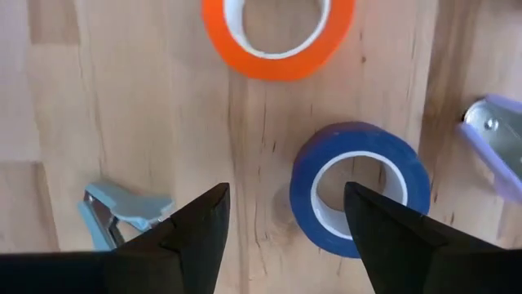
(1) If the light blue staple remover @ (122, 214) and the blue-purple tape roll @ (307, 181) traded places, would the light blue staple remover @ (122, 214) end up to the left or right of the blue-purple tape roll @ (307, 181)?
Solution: right
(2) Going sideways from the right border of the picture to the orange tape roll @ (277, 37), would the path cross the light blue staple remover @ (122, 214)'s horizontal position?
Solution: no
